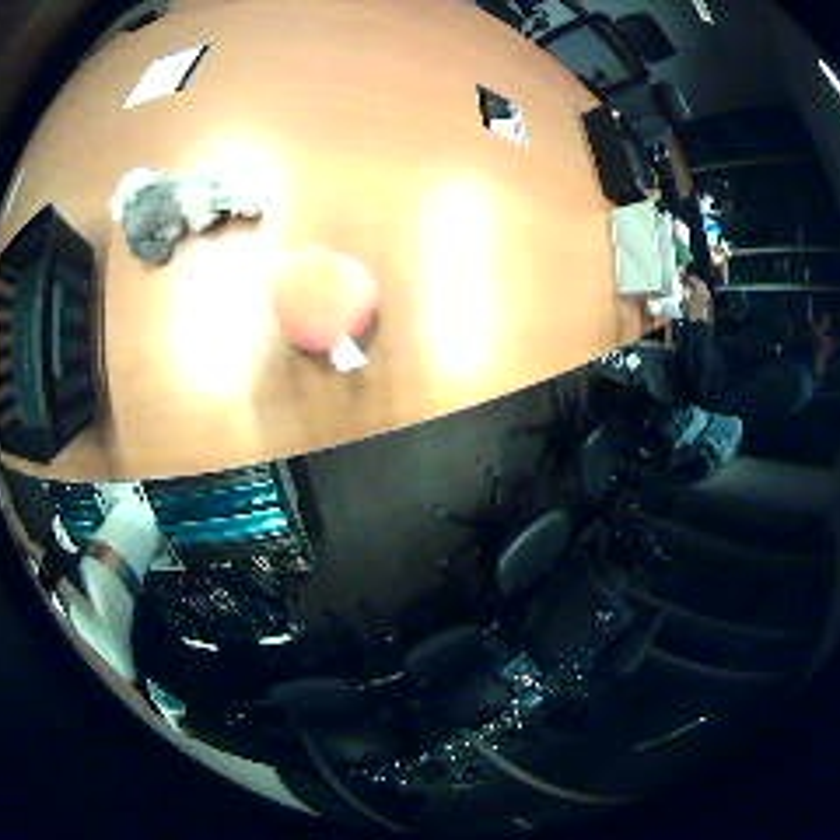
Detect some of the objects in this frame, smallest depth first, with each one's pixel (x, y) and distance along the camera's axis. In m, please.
1. pink round object: [323, 299], 0.260 m
2. white paper: [344, 355], 0.273 m
3. white paper: [516, 127], 0.543 m
4. black office chair: [544, 540], 1.079 m
5. black office chair: [603, 456], 1.347 m

